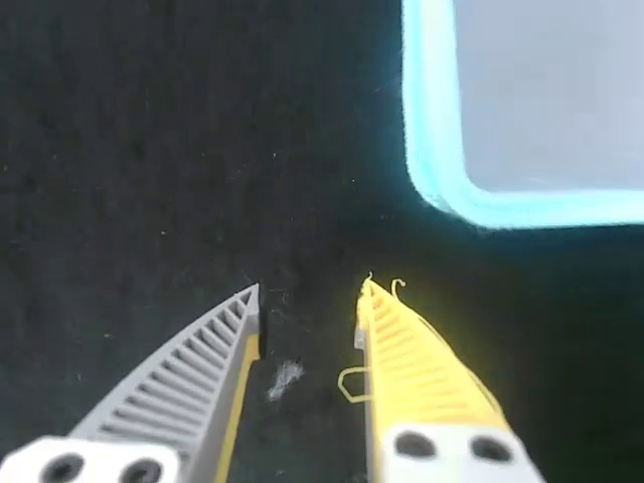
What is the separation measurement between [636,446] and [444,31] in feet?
0.568

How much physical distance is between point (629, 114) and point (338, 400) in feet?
0.509

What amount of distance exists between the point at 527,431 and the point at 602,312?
0.054 m

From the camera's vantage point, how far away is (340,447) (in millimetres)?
175

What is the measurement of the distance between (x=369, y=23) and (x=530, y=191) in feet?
0.290

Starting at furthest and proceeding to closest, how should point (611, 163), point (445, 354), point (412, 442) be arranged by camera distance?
point (611, 163)
point (445, 354)
point (412, 442)

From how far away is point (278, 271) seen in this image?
176mm

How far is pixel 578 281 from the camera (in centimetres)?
17.5

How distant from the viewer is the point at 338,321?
175mm

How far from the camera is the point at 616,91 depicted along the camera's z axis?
0.174m

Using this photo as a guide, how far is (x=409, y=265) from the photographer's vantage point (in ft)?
0.575

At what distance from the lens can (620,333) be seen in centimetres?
17.5

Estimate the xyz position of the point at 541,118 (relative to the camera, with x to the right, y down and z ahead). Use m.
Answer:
(0.088, -0.044, 0.174)

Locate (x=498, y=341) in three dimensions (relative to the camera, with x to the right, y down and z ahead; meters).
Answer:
(0.072, 0.041, 0.175)

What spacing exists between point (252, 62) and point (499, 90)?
95mm

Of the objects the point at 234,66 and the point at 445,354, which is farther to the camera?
the point at 234,66

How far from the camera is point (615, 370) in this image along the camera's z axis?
0.575ft

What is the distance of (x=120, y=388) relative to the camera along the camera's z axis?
0.089 meters

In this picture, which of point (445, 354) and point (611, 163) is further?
point (611, 163)

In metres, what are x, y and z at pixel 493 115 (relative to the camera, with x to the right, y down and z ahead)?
(0.070, -0.045, 0.174)

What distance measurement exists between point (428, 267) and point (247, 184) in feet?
0.251

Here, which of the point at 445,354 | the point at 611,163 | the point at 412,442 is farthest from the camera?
the point at 611,163

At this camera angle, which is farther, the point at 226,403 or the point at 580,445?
the point at 580,445
